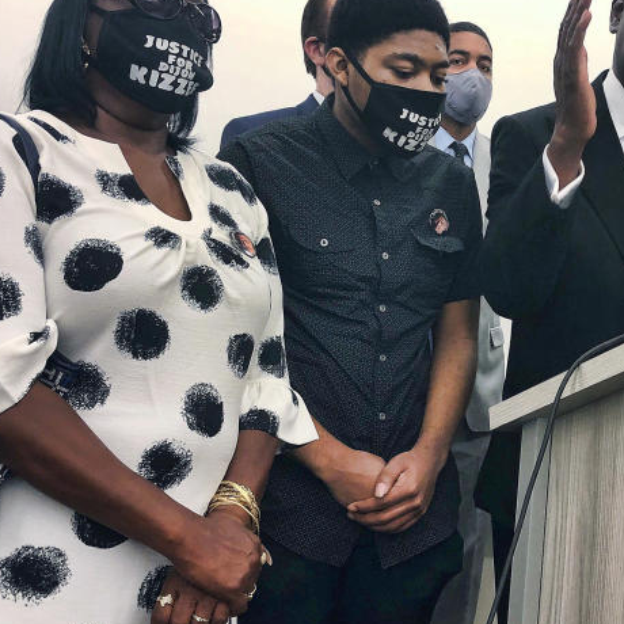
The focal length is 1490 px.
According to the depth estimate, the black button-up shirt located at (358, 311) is 1.91 m from the camera.
